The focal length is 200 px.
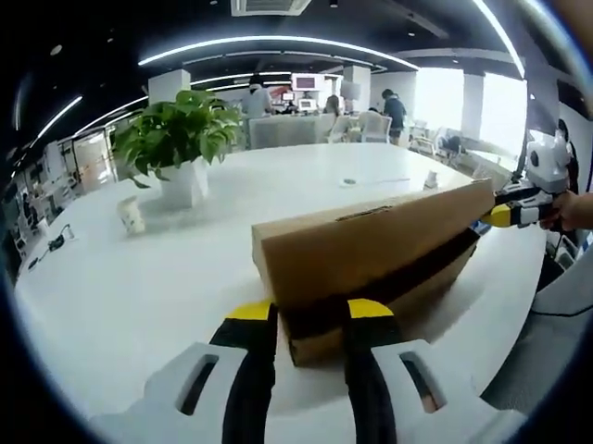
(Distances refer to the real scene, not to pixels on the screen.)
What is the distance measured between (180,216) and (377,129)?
3.145m

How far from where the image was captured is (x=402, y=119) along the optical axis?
2.897 meters

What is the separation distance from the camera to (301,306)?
0.105m

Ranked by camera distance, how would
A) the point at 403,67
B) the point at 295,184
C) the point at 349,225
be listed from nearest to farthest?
the point at 349,225, the point at 295,184, the point at 403,67

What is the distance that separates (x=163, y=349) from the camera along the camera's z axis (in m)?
0.156

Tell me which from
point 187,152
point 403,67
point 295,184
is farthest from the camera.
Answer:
point 403,67

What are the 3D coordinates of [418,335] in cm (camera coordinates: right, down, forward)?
(14.3, 15.2, 18.2)

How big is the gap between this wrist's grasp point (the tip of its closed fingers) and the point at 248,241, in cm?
24.8

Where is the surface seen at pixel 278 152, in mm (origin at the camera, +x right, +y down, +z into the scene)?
(-132, -313, 937)

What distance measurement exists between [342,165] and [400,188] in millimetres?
261

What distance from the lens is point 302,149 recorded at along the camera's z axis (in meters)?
0.976

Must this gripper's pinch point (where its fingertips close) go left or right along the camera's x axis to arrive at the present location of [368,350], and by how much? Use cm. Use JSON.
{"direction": "right", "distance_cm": 2.6}

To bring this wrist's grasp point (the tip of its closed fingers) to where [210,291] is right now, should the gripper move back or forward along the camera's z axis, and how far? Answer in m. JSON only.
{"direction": "forward", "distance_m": 0.125}

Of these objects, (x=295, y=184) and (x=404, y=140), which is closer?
(x=295, y=184)

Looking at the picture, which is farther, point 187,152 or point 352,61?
point 352,61

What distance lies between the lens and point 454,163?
3445mm

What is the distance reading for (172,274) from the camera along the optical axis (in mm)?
270

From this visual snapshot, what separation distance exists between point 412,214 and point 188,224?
0.444 m

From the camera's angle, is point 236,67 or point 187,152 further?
point 236,67

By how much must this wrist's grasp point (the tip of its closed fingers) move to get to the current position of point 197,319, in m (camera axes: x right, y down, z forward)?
(-0.141, 0.089, 0.082)

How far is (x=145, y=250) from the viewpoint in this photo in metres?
0.313

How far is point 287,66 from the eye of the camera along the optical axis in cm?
513.8

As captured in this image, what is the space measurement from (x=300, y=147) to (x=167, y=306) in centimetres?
97.1

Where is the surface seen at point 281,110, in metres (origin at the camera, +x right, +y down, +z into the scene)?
(-0.671, -2.944, 4.948)

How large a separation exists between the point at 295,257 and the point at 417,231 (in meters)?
0.093

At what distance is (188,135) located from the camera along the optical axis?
0.367m

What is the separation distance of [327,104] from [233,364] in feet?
9.065
